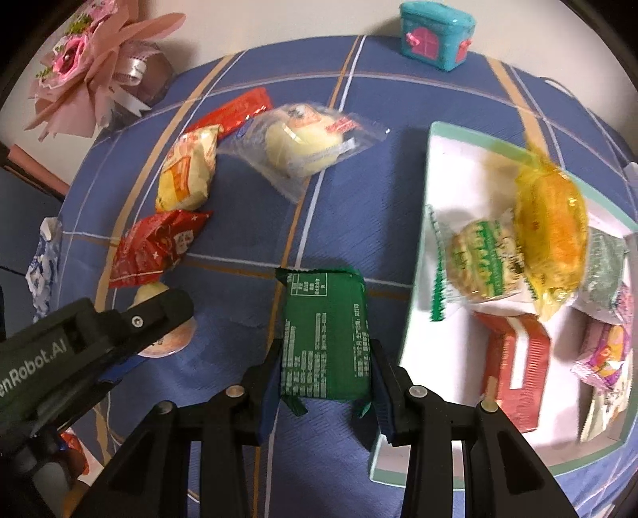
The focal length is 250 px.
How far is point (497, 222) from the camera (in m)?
0.12
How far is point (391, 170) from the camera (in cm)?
16.2
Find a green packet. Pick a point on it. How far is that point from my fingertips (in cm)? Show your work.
Where the fingertips would meet: at (325, 347), depth: about 12.9 cm
Green packet: at (326, 342), depth: about 10.6 cm
Forward = object depth - fingertip depth = 10.6 - 12.9 = -2.3 cm
Right of the fingertips: about 0.0 cm
Down from the fingertips: about -0.9 cm
Total distance = sqrt(forward^2 + right^2 + down^2) = sqrt((-2.3)^2 + 0.0^2 + (-0.9)^2) = 2.5 cm
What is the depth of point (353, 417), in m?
0.13
